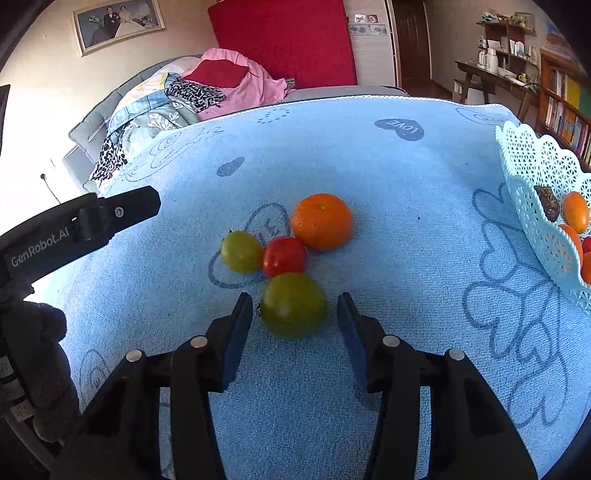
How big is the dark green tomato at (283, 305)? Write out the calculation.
Real span ≈ 3.3 cm
Edge pixels: (260, 305), (327, 305)
Span in the image = 327 − 260 = 67 px
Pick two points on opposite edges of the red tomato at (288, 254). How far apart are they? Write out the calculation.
Real span ≈ 2.5 cm
Edge pixels: (263, 259), (306, 252)
Span in the image = √((306 − 263)² + (259 − 252)²) = 44 px
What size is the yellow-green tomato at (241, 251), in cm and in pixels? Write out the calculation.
Real span ≈ 2.7 cm
Edge pixels: (240, 273), (243, 230)
Span in the image = √((243 − 240)² + (273 − 230)²) = 43 px
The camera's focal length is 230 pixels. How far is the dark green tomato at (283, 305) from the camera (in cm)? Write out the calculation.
Depth = focal length × real span / span in the image = 230 × 3.3 / 67 = 11.3 cm
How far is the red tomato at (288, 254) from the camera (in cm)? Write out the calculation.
Depth = focal length × real span / span in the image = 230 × 2.5 / 44 = 13.1 cm
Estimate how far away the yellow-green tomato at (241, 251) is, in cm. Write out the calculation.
Depth = focal length × real span / span in the image = 230 × 2.7 / 43 = 14.4 cm
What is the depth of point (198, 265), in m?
0.165
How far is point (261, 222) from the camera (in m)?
0.180
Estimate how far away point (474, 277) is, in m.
0.109
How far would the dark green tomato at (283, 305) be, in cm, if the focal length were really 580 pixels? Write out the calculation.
Depth = focal length × real span / span in the image = 580 × 3.3 / 67 = 28.6 cm
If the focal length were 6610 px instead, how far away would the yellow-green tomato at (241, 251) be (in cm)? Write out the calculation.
Depth = focal length × real span / span in the image = 6610 × 2.7 / 43 = 415.0 cm
